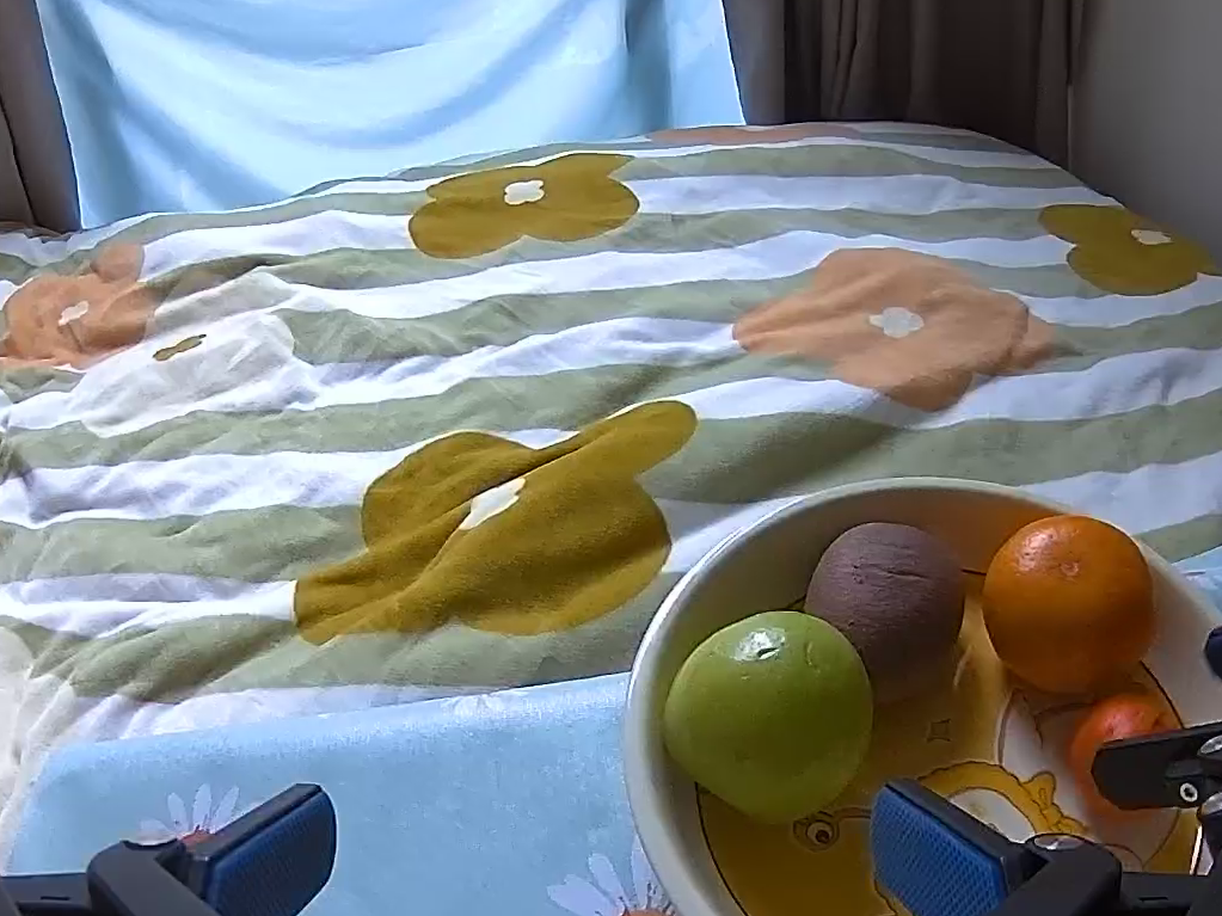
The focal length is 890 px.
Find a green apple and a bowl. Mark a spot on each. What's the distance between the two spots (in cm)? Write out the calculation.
Green apple: at (766, 714), depth ≈ 21.5 cm
Bowl: at (785, 903), depth ≈ 22.3 cm
Difference across the image ≈ 5.3 cm
Depth difference = 22.3 − 21.5 = 0.8 cm
Straight-line distance = √(difference across the image² + depth difference²) = √(5.3² + 0.8²) = 5.4 cm
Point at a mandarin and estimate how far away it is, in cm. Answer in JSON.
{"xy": [1064, 590], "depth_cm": 23.5}
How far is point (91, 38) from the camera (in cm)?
104.4
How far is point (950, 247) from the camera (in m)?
0.838
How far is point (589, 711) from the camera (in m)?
0.280
